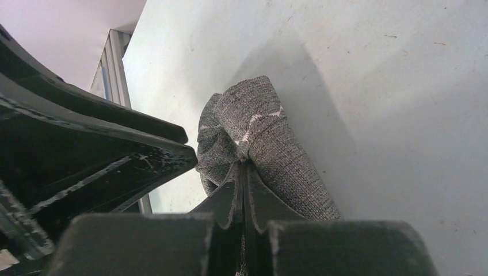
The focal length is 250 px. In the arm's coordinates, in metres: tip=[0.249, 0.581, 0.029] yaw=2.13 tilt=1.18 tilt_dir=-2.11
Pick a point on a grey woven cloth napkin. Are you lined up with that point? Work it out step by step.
Grey woven cloth napkin: pixel (244, 130)
Spot straight below the gripper: (243, 166)
Error right in the image ≈ 0.026 m
Error up in the image ≈ 0.018 m
Image right, in the arm's axes = (cos(yaw), sin(yaw)) = (cos(2.13), sin(2.13)) = (-0.531, 0.848)
Image up, in the arm's axes = (-sin(yaw), cos(yaw)) = (-0.848, -0.531)
Move = error right × image right + error up × image up = 0.026 × (-0.531, 0.848) + 0.018 × (-0.848, -0.531) = (-0.029, 0.012) m
New position = tip + move = (0.249, 0.581) + (-0.029, 0.012) = (0.220, 0.593) m
Distance to move = √((-0.029)² + 0.012²) = 0.031 m
Lined up (within 0.02 m)? 0.031 ≥ 0.02, so no
